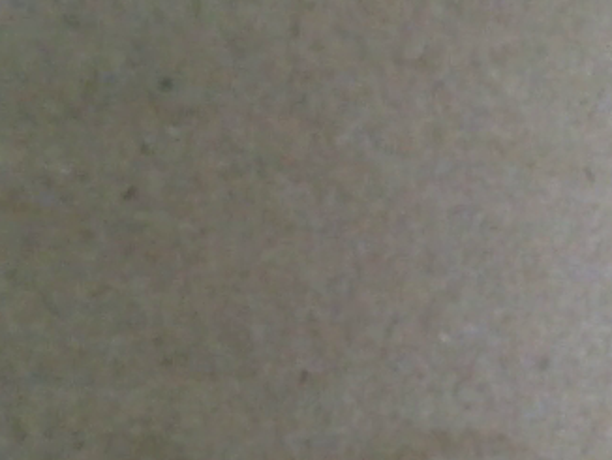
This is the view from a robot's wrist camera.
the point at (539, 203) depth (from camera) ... 0.054 m
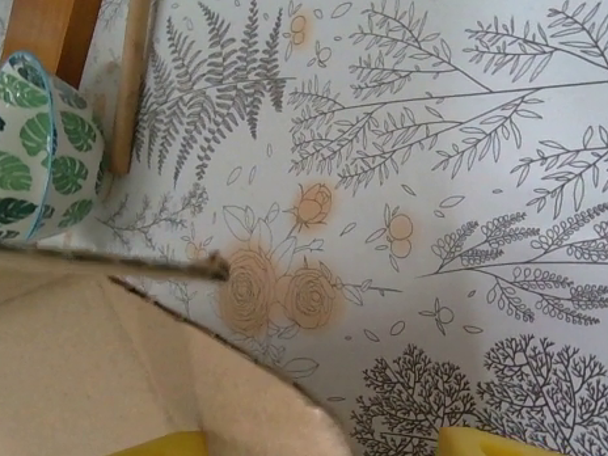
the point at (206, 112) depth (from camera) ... 0.278 m
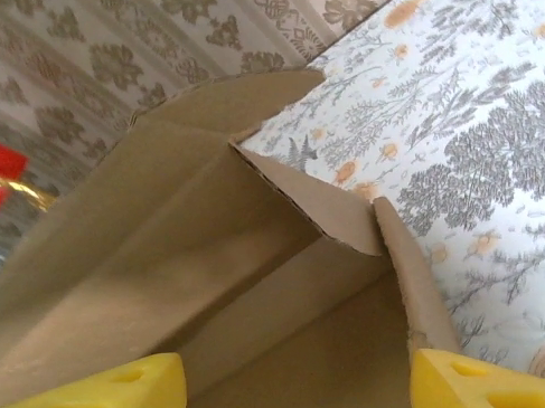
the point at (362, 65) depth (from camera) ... 0.474 m
